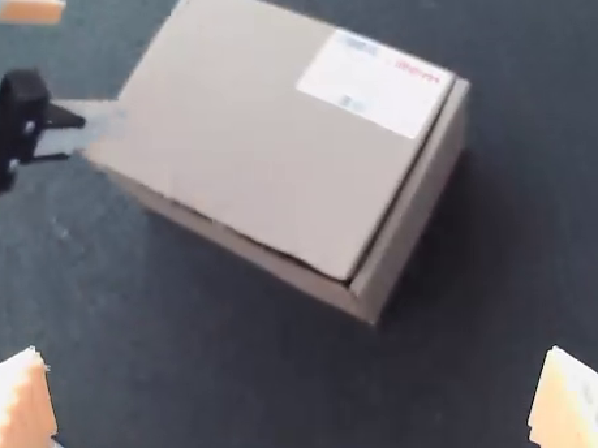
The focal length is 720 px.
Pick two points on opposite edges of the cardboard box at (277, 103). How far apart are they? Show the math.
Actual size ≈ 14.0 cm
Endpoints: (210, 238), (319, 21)
Apparent size = √((319 − 210)² + (238 − 21)²) = 243 px
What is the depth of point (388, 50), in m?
0.364
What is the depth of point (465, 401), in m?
0.402
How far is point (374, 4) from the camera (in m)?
0.480
